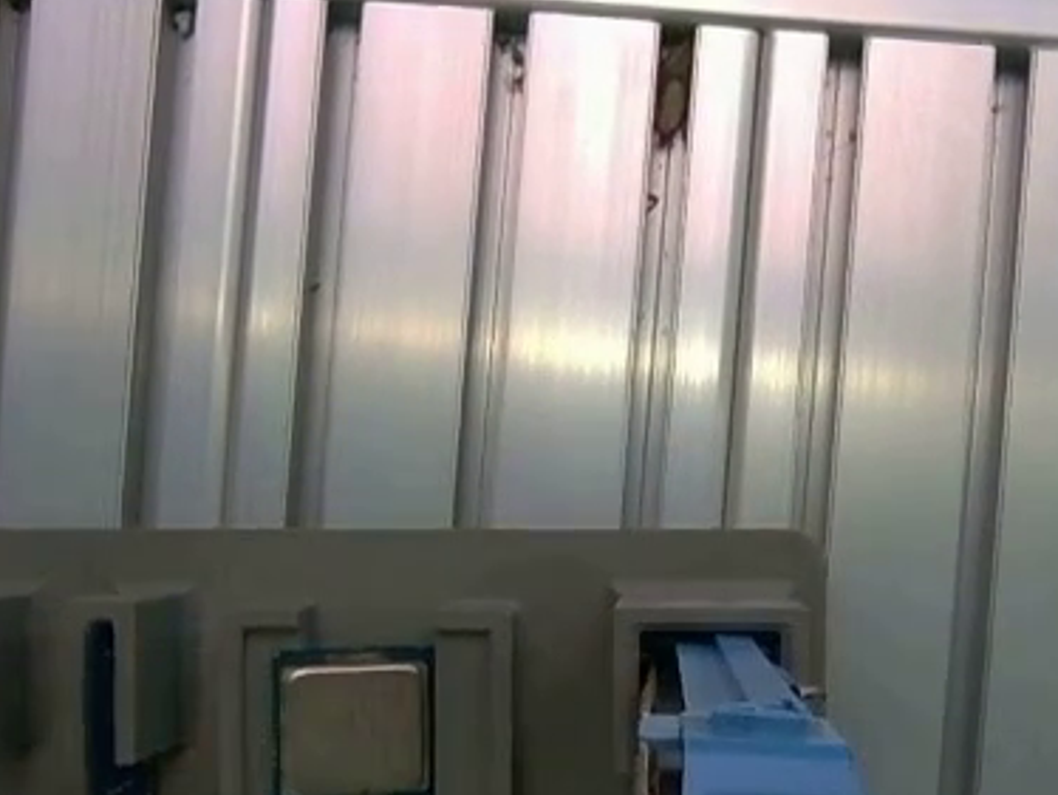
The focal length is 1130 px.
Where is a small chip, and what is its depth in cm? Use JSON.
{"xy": [355, 711], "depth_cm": 24.9}
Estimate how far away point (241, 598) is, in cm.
25.6
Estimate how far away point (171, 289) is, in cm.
26.9
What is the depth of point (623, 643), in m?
0.225
